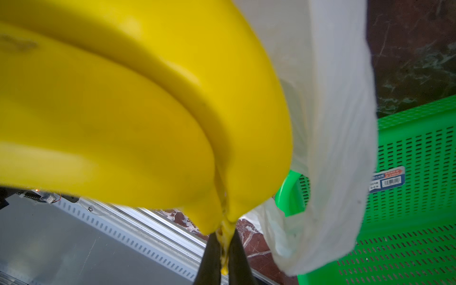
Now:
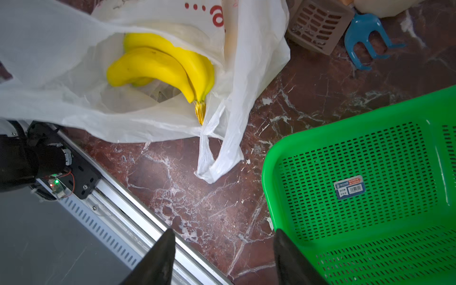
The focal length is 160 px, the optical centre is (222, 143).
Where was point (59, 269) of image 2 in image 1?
[78, 255]
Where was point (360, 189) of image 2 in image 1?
[398, 181]
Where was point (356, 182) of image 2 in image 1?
[394, 174]
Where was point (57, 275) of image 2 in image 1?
[78, 259]
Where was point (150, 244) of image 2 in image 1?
[156, 236]
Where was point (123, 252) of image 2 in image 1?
[132, 243]
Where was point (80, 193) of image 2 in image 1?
[69, 197]
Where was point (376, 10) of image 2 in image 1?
out of view
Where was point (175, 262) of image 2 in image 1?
[184, 248]
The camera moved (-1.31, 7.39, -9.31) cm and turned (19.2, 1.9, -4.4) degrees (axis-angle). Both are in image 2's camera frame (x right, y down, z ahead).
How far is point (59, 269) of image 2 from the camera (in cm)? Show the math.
Same point in image 1: (78, 255)
Lens distortion: small, but non-square pixels can throw off triangulation
Depth ≈ 38.3 cm
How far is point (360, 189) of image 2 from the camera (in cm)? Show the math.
Same point in image 1: (398, 181)
Lens distortion: small
With the camera's turn undone = (398, 181) rotated by (-19.2, -1.9, 4.4) degrees = (409, 258)
Parallax in y = 258 - 189 = 69 px
Pixels from centre = 258 - 143 = 115 px
Depth = (focal length * move down - pixels from centre * move ahead) / parallax = (160 * 7.39 - 115 * (-9.31)) / 69 = (1182.4 - (-1070.65)) / 69 = 2253.05 / 69 = 32.7 cm
